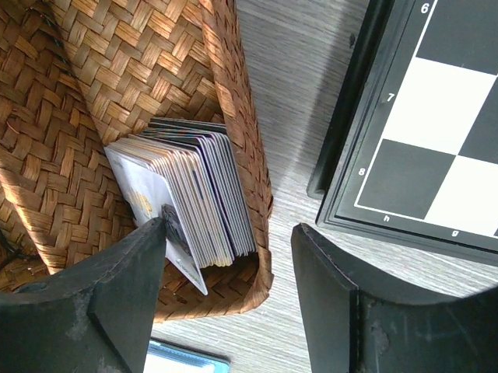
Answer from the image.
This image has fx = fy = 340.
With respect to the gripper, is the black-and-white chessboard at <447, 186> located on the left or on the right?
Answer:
right
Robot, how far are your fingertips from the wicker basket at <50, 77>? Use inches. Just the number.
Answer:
4
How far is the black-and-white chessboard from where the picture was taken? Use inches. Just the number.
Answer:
6
